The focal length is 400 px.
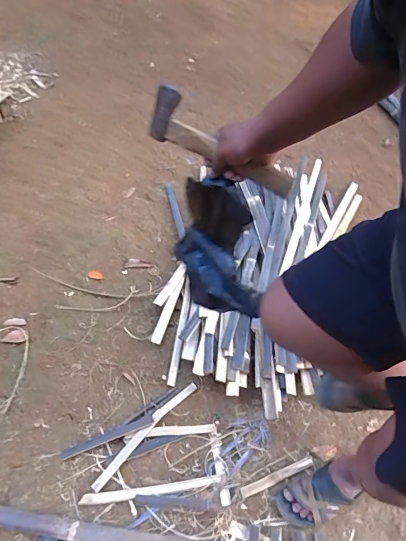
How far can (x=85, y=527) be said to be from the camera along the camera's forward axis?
93.8cm

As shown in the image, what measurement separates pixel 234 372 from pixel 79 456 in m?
0.46

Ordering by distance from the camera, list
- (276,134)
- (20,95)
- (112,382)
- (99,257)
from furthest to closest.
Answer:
1. (20,95)
2. (99,257)
3. (112,382)
4. (276,134)

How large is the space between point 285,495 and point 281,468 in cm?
6.5

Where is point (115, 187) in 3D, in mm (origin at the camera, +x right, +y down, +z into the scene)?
(-379, -361, 1762)

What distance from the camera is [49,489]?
987 millimetres

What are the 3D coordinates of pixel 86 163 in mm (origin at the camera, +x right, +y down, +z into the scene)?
(-537, -492, 1873)

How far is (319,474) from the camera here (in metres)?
1.02

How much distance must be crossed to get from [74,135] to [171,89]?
1.49 m

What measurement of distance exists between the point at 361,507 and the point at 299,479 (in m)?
0.16

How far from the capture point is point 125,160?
191.3 cm

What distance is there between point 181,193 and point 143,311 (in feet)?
1.93

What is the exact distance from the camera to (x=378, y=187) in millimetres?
1844

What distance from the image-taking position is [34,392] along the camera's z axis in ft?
3.71

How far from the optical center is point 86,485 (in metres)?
0.99

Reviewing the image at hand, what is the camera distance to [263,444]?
42.96 inches

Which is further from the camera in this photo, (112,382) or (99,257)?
(99,257)

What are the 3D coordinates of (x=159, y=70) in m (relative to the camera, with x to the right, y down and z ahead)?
(-0.263, -1.225, 2.491)

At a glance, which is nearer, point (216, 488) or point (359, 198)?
point (216, 488)

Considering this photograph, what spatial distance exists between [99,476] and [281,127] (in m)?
0.92

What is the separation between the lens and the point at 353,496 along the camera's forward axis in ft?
3.29

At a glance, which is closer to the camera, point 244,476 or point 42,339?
point 244,476

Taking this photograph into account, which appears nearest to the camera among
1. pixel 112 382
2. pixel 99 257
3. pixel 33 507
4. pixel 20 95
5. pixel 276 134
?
pixel 276 134
